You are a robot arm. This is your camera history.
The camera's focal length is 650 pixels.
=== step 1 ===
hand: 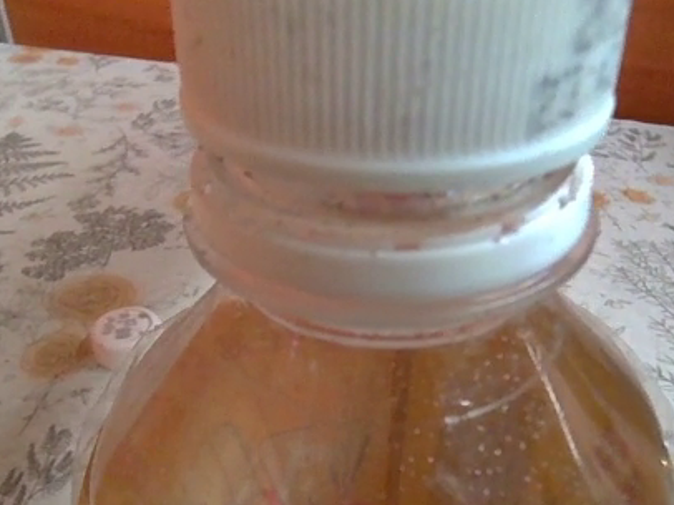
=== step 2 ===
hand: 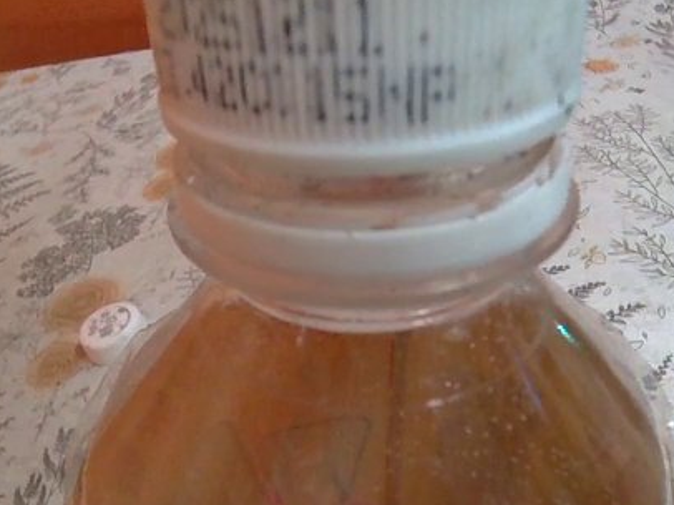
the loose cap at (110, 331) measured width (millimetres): 31
